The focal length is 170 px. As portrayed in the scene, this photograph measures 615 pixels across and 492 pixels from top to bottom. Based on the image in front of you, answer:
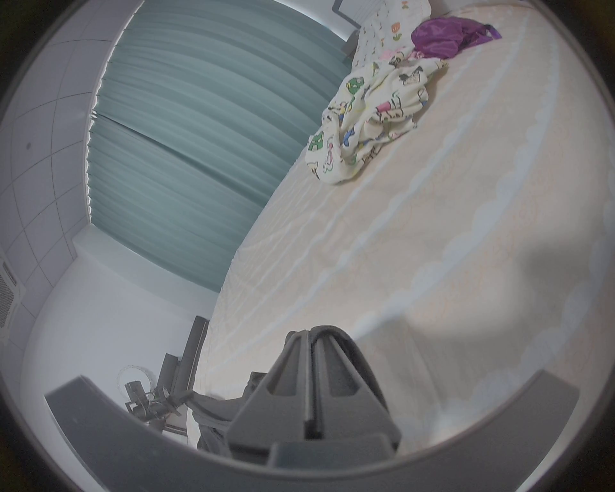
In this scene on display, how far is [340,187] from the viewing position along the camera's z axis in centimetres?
26.6

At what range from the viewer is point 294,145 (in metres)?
1.279

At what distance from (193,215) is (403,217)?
1.939m

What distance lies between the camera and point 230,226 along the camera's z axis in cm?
169.1

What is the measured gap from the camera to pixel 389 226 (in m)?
0.144

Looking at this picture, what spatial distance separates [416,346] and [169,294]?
275.9cm

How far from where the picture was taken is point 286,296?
25.3cm

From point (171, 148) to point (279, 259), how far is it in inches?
66.69

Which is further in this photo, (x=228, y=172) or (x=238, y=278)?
(x=228, y=172)

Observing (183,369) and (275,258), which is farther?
(183,369)

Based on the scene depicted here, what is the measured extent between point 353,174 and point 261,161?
4.467 feet

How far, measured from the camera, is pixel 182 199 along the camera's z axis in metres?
1.424

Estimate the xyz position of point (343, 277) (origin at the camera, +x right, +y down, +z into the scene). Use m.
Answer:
(0.037, 0.032, 0.166)

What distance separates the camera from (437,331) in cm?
7.5

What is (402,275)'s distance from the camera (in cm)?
11.2

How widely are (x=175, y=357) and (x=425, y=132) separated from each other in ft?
8.768

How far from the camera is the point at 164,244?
1.682 m

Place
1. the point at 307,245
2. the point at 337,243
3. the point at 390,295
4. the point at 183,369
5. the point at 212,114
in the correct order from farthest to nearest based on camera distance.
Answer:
1. the point at 183,369
2. the point at 212,114
3. the point at 307,245
4. the point at 337,243
5. the point at 390,295

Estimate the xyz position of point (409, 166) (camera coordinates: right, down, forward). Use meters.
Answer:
(0.110, -0.086, 0.151)

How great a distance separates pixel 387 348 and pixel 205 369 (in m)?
0.810

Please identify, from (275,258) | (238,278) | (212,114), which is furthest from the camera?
(212,114)

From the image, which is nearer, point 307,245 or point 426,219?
point 426,219

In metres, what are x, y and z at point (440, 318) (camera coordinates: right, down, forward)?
(0.079, 0.043, 0.077)
